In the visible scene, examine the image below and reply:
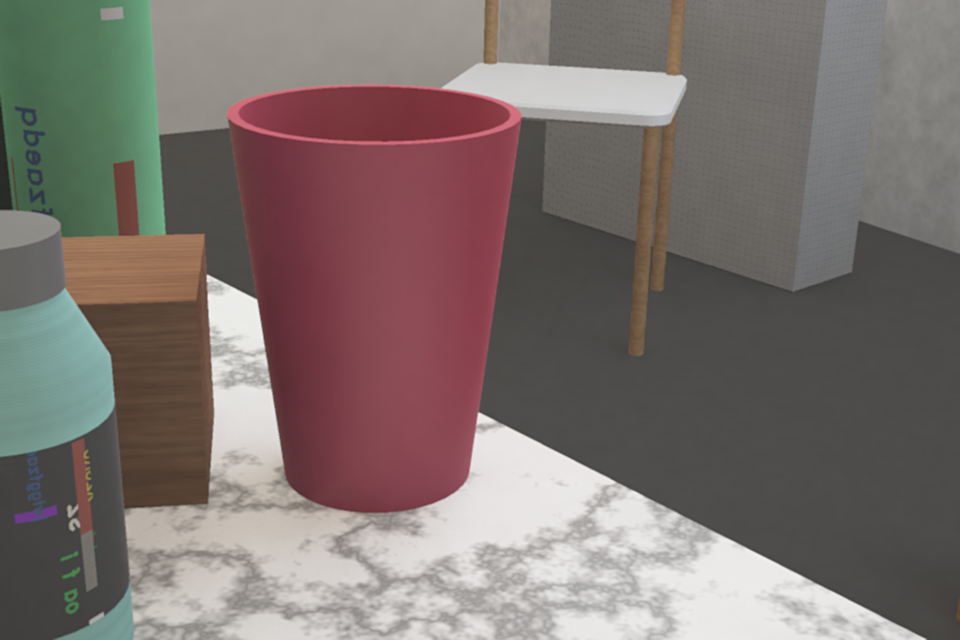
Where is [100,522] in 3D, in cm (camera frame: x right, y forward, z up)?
(-8.4, 28.1, -4.5)

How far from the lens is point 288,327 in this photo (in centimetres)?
34.7

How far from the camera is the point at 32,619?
0.276m

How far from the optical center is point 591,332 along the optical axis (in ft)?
8.204

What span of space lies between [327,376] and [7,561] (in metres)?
0.103

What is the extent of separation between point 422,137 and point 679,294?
93.47 inches

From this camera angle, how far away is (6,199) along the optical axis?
0.509m

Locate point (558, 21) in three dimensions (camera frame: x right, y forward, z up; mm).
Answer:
(190, 3098, 723)

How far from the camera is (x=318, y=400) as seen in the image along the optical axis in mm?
352

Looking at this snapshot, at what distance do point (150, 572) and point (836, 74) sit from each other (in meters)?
2.494

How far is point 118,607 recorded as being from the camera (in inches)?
11.56

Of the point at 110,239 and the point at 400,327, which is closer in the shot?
the point at 400,327

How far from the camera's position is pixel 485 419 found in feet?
1.395

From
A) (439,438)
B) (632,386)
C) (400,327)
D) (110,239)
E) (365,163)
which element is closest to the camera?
(365,163)

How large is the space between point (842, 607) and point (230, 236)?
110.64 inches

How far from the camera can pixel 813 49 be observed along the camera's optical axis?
2573 millimetres

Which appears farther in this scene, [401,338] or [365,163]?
[401,338]
